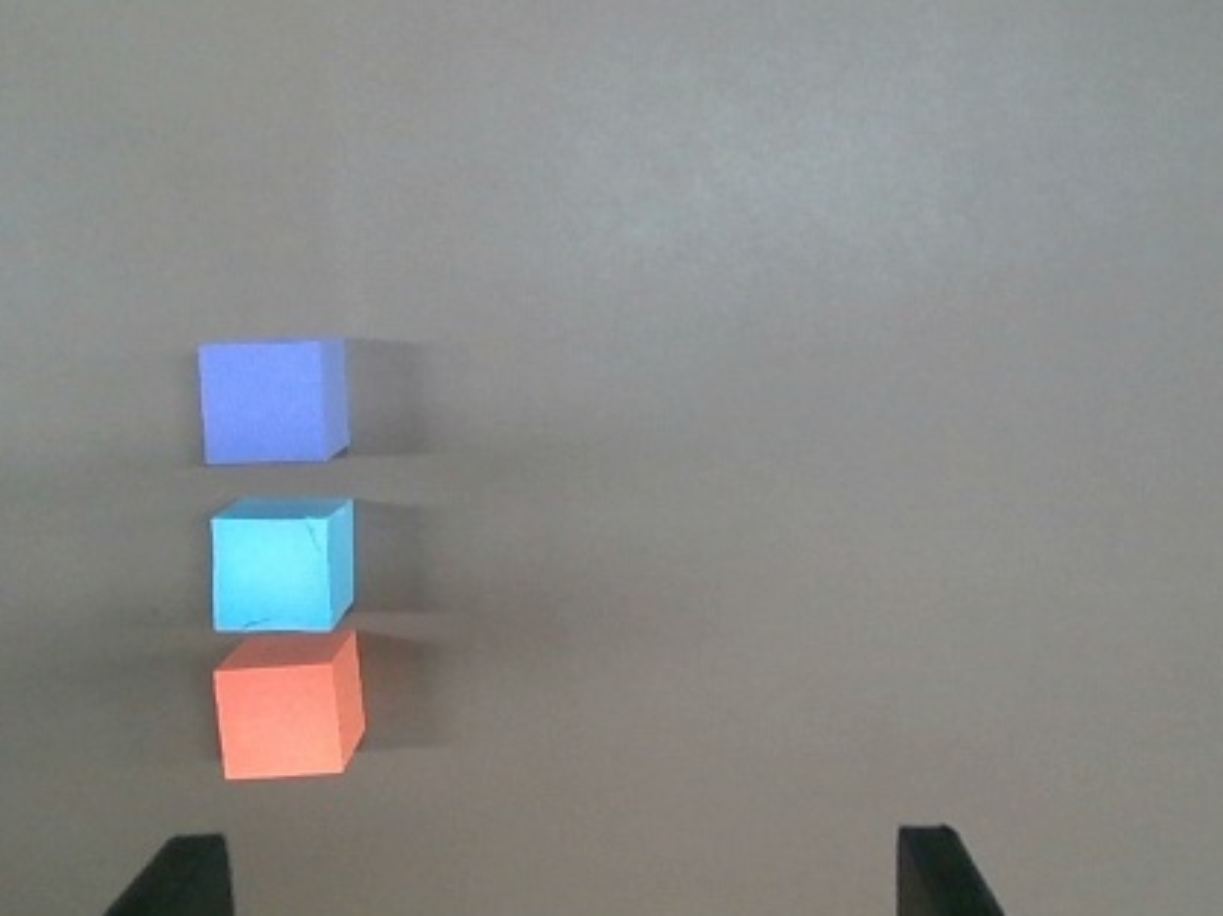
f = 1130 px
> Which side, left or right, should the arm veer to avoid clipping the blue block at pixel (272, 398)?
right
> If the image were displayed upside down on a monitor, which of the blue block at pixel (272, 398) or the small bright orange-red matte cube at pixel (293, 719) would a viewer see further up the screen?
the small bright orange-red matte cube
